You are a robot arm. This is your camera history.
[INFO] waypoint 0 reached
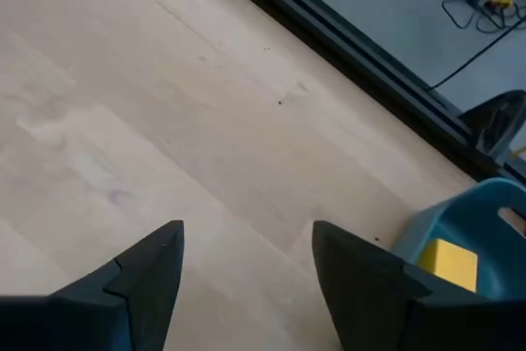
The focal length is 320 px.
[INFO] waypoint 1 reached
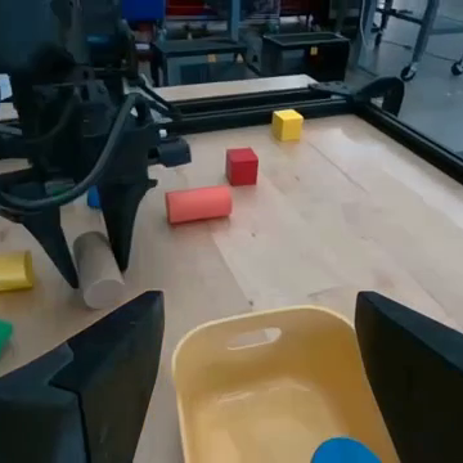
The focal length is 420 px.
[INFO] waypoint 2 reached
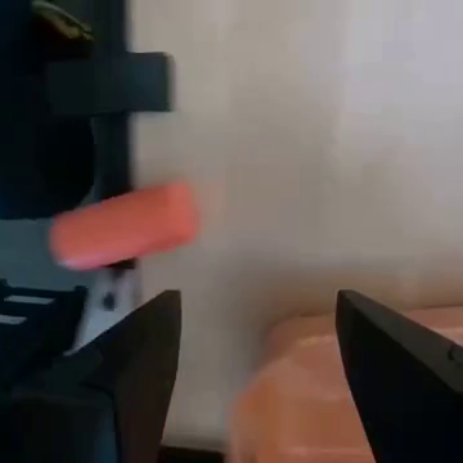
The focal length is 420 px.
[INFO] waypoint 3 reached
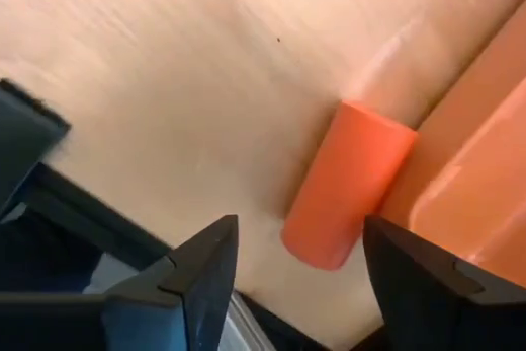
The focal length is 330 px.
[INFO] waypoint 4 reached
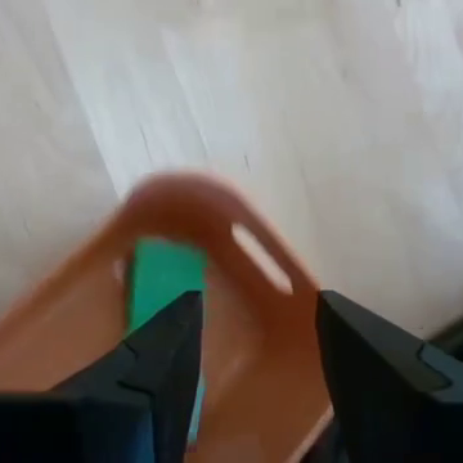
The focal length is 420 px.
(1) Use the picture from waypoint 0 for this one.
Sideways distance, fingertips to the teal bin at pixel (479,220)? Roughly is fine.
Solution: right: 0.17m
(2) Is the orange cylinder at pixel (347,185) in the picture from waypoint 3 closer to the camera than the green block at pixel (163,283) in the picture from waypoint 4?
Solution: yes
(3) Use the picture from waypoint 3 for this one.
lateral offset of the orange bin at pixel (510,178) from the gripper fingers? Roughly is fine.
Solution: right: 0.10m
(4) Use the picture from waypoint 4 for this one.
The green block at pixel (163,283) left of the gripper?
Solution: yes
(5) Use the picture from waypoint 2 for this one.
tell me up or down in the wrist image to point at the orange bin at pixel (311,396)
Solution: down
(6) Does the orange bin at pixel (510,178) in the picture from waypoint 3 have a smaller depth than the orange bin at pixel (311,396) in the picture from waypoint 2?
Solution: yes
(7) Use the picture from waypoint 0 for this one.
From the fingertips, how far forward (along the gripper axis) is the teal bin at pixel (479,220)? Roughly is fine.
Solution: roughly 0.10m
